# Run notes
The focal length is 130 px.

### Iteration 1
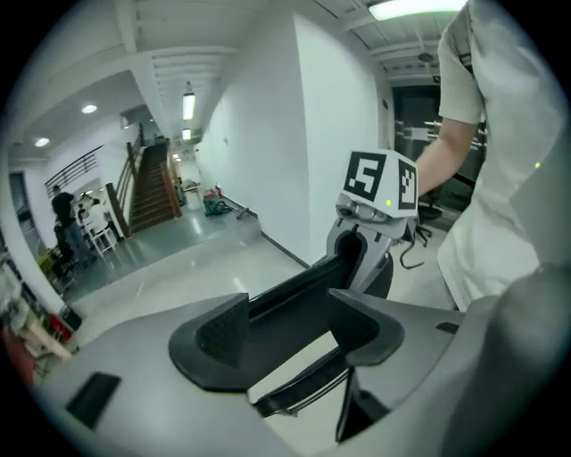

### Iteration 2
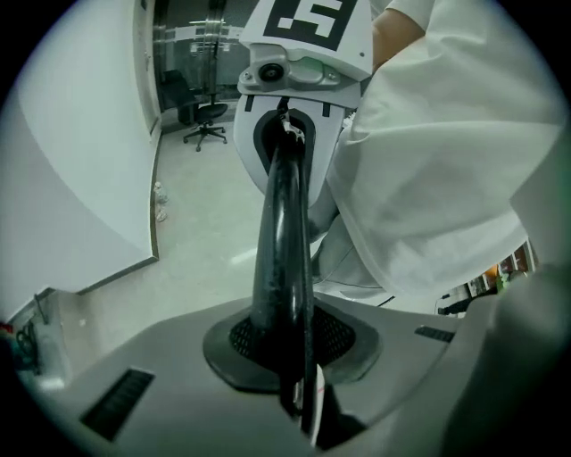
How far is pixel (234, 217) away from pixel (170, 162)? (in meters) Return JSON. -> {"value_m": 1.28}
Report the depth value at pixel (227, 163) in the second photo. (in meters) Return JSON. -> {"value_m": 1.50}
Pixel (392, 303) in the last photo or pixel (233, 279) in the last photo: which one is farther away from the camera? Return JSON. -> {"value": "pixel (392, 303) in the last photo"}
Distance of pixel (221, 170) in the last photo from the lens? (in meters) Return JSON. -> {"value_m": 1.42}
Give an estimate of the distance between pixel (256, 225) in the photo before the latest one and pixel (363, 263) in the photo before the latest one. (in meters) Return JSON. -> {"value_m": 1.96}
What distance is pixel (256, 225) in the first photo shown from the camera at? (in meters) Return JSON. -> {"value_m": 2.02}
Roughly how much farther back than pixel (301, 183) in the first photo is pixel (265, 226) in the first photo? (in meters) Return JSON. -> {"value_m": 0.87}
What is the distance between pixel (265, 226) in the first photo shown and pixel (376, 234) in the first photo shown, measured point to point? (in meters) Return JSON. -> {"value_m": 1.82}
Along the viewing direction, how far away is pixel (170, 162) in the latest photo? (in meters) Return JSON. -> {"value_m": 1.32}
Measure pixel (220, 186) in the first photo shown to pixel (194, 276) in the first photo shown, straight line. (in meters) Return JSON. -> {"value_m": 2.78}
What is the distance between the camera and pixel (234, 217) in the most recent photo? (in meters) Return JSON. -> {"value_m": 1.16}
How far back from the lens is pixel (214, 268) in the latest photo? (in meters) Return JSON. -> {"value_m": 0.91}
